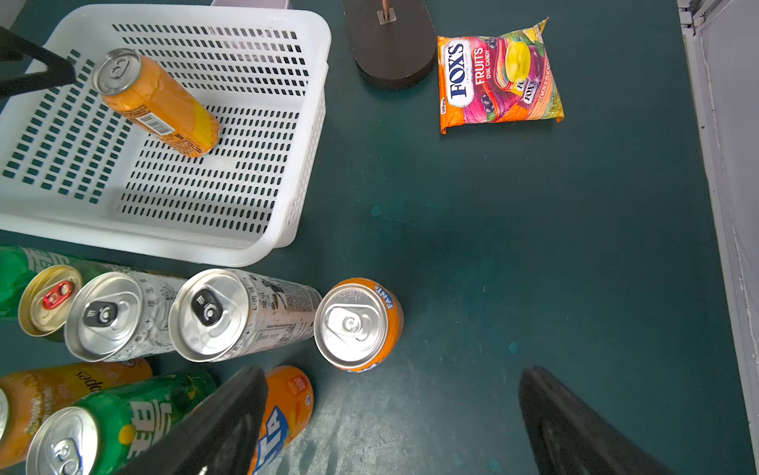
To place the colourful candy bag at pixel <496, 78> at the white perforated basket at pixel <96, 185>, the robot would have to move it horizontally to the left in the image.
The green can at pixel <88, 439>, when compared with the colourful candy bag at pixel <496, 78> in the photo, sits on the left.
For the white perforated basket at pixel <96, 185> to end up where the orange can at pixel <138, 90> is, the camera-frame move is 0.128m to the right, 0.080m up and 0.077m back.
the orange can at pixel <138, 90> is the destination; in depth from the camera, the green can at pixel <88, 439> goes farther
